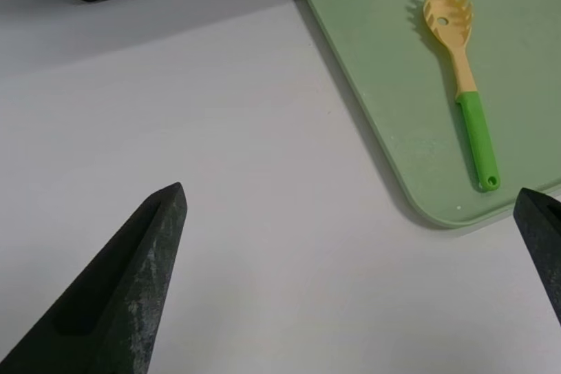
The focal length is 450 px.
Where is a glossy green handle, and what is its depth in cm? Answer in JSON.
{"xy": [469, 98], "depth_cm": 32.5}
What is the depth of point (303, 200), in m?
0.305
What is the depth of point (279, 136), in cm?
31.9
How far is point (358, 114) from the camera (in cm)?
33.1
